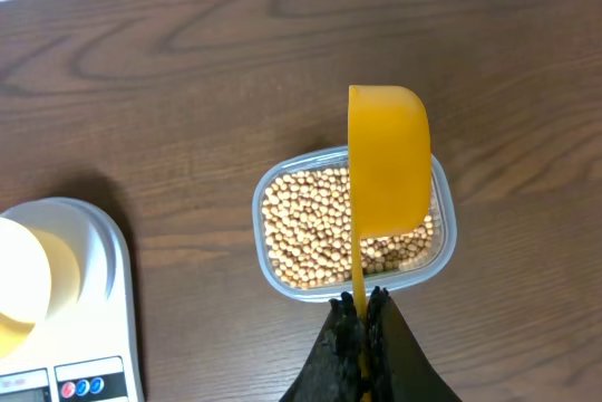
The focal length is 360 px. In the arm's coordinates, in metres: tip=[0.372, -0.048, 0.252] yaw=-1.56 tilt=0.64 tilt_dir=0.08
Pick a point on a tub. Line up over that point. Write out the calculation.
Tub: at (447, 241)
Spot straight below the gripper: (369, 290)
Error right in the picture ≈ 0.061 m
Error up in the picture ≈ 0.040 m
Picture right, in the arm's axes = (cos(yaw), sin(yaw)) = (cos(-1.56), sin(-1.56)) = (0.011, -1.000)
Picture up, in the arm's axes = (-sin(yaw), cos(yaw)) = (1.000, 0.011)
Move = error right × picture right + error up × picture up = 0.061 × (0.011, -1.000) + 0.040 × (1.000, 0.011) = (0.041, -0.061) m
New position = tip + move = (0.372, -0.048) + (0.041, -0.061) = (0.413, -0.109) m
Length of the move = √(0.041² + (-0.061)²) = 0.073 m
Lined up to begin with (within 0.02 m)? 0.073 ≥ 0.02, so no
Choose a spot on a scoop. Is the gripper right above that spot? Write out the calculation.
Scoop: at (388, 162)
Spot straight below the gripper: (369, 290)
Error right in the picture ≈ 0.010 m
Error up in the picture ≈ 0.047 m
Picture right, in the arm's axes = (cos(yaw), sin(yaw)) = (cos(-1.56), sin(-1.56)) = (0.011, -1.000)
Picture up, in the arm's axes = (-sin(yaw), cos(yaw)) = (1.000, 0.011)
Move = error right × picture right + error up × picture up = 0.010 × (0.011, -1.000) + 0.047 × (1.000, 0.011) = (0.047, -0.009) m
New position = tip + move = (0.372, -0.048) + (0.047, -0.009) = (0.419, -0.057) m
Length of the move = √(0.047² + (-0.009)²) = 0.048 m
Lined up (within 0.02 m)? 0.048 ≥ 0.02, so no
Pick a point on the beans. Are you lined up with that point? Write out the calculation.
Beans: at (312, 228)
Spot straight below the gripper: (369, 290)
Error right in the picture ≈ -0.045 m
Error up in the picture ≈ 0.052 m
Picture right, in the arm's axes = (cos(yaw), sin(yaw)) = (cos(-1.56), sin(-1.56)) = (0.011, -1.000)
Picture up, in the arm's axes = (-sin(yaw), cos(yaw)) = (1.000, 0.011)
Move = error right × picture right + error up × picture up = -0.045 × (0.011, -1.000) + 0.052 × (1.000, 0.011) = (0.052, 0.046) m
New position = tip + move = (0.372, -0.048) + (0.052, 0.046) = (0.424, -0.002) m
Length of the move = √(0.052² + 0.046²) = 0.069 m
Lined up (within 0.02 m)? 0.069 ≥ 0.02, so no
